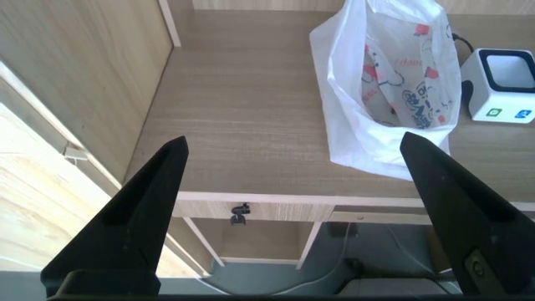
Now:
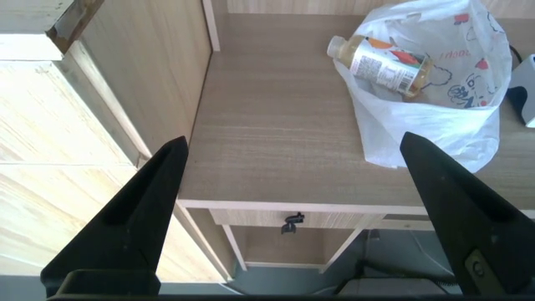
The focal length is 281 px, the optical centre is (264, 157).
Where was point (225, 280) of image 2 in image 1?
[200, 275]
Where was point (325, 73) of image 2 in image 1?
[282, 67]
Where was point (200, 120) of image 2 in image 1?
[152, 113]
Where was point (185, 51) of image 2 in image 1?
[131, 45]
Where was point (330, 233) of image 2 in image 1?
[301, 228]
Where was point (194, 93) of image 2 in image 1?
[146, 86]
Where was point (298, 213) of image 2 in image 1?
[244, 204]
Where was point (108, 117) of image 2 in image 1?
[19, 104]
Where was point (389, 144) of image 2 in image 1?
[328, 135]
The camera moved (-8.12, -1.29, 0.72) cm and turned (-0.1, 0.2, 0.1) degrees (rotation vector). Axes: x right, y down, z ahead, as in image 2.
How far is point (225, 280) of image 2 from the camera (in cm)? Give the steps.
Same point in image 1: (200, 275)
Lens distortion: small
With the camera's turn undone = (200, 275) rotated by (0.1, -0.2, -0.1) degrees = (199, 275)
Disparity in x = 199 - 225 = -26 px
Pixels from centre = 199 - 264 = -65 px
Depth = (focal length × move right - pixels from centre × move ahead) / disparity = (281 × (-8.12) - (-65) × 0.72) / (-26) = (-2281.72 - (-46.8)) / (-26) = -2234.92 / (-26) = 86.0 cm
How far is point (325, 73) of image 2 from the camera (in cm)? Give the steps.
Same point in image 1: (282, 67)
Lens distortion: small
With the camera's turn undone = (282, 67) rotated by (0.1, -0.2, -0.1) degrees = (281, 66)
Disparity in x = 281 - 325 = -44 px
Pixels from centre = 281 - 264 = 17 px
Depth = (focal length × move right - pixels from centre × move ahead) / disparity = (281 × (-8.12) - 17 × 0.72) / (-44) = (-2281.72 - 12.24) / (-44) = -2293.96 / (-44) = 52.1 cm
